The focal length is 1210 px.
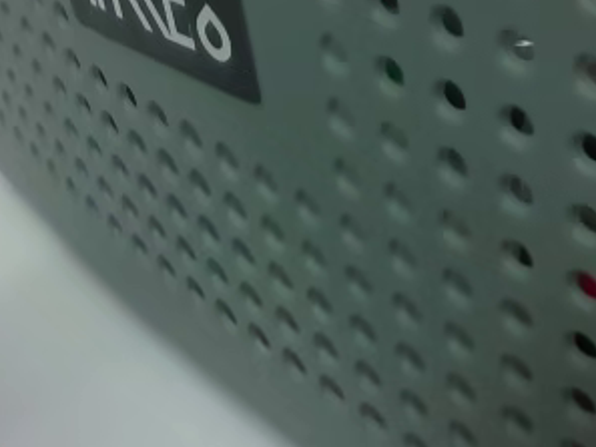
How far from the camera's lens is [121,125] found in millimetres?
231

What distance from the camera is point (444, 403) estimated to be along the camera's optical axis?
0.190 metres

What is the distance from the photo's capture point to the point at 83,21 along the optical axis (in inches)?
8.68

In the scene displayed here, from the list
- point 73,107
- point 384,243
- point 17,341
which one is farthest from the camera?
point 17,341

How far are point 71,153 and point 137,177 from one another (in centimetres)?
3.1

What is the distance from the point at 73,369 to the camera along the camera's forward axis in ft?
0.934

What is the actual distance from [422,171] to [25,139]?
15.2 cm

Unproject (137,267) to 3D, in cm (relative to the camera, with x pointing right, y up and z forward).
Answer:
(-3.5, -1.0, 26.6)

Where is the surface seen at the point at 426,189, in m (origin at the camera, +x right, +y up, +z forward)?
(0.017, 0.005, 0.164)

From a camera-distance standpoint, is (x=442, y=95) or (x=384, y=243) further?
(x=384, y=243)

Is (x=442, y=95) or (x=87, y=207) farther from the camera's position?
(x=87, y=207)

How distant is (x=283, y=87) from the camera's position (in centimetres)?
17.8

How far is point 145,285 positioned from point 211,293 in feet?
0.113

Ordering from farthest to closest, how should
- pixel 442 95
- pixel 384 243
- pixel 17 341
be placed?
pixel 17 341, pixel 384 243, pixel 442 95

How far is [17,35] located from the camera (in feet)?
0.837

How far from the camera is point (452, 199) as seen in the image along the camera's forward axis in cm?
16.2

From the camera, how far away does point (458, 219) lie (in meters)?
0.163

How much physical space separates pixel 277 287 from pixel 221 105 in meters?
0.037

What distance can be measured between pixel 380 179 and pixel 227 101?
0.034 meters

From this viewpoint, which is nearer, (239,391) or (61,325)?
(239,391)

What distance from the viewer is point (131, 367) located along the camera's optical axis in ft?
0.925

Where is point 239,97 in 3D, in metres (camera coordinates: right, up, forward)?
(-0.009, 0.020, 0.189)
